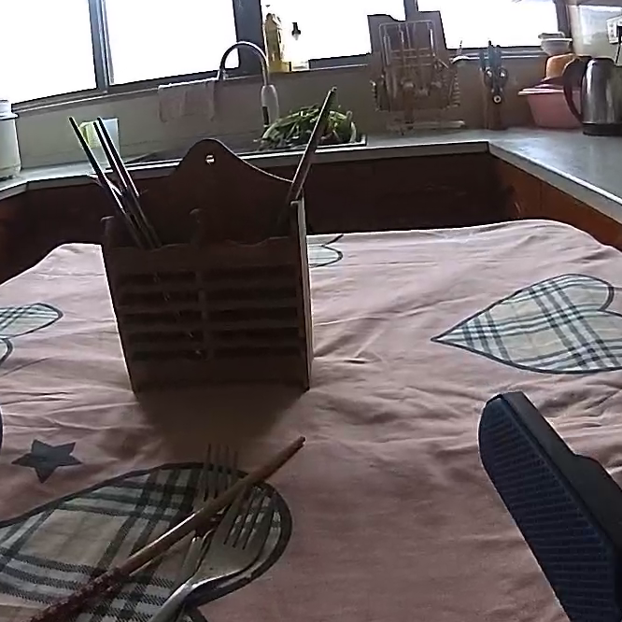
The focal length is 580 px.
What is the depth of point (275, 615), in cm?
20.9
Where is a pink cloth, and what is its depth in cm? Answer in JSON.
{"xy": [412, 614], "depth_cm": 19.6}
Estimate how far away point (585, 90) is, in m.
1.416
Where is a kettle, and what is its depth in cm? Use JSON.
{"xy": [603, 95], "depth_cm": 136.0}
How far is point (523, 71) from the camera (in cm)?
182.8
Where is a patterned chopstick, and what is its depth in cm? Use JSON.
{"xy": [150, 548], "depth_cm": 25.3}
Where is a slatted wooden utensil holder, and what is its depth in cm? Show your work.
Position in the image: (216, 305)
Edges: (107, 273), (305, 262)
Apparent span = √((305 − 107)² + (273 − 262)²) = 198 px
Real span ≈ 14.7 cm
Depth = focal length × real span / apparent span = 580 × 14.7 / 198 = 43.1 cm
